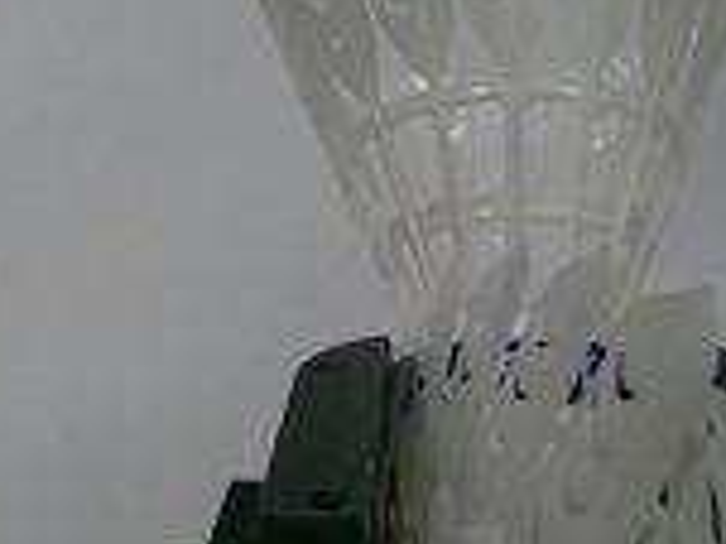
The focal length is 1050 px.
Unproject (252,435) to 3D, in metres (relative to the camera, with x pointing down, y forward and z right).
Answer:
(0.037, 0.231, -0.024)

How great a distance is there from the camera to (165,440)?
0.232 meters

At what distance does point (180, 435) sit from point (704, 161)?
6.43 inches

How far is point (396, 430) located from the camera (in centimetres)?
9.7

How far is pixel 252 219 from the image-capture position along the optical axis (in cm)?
29.0

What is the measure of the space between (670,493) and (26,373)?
8.06 inches

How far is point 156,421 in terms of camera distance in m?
0.236

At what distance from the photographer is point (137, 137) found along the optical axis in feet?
1.066

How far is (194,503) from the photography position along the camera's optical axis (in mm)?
218

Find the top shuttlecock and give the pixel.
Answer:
(512, 79)

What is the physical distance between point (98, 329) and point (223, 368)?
3.6 centimetres

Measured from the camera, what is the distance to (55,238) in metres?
0.290

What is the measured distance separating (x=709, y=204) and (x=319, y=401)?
0.208 m

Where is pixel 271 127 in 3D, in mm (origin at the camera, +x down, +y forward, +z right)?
(-43, 323, -27)

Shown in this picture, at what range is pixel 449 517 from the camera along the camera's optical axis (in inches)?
3.47
